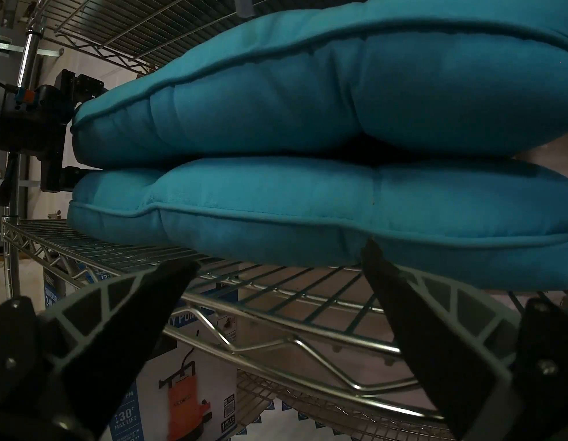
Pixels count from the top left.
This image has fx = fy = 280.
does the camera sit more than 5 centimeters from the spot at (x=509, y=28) yes
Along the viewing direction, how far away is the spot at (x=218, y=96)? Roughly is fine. 19 centimeters
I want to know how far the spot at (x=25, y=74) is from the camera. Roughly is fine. 37 centimeters
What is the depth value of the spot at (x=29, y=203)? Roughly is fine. 163 centimeters
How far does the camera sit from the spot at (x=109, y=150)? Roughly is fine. 28 centimeters
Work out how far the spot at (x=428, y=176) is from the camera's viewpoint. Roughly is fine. 16 centimeters
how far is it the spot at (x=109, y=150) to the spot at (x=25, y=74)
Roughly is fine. 31 centimeters
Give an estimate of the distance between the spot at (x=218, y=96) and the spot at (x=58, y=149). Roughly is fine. 22 centimeters
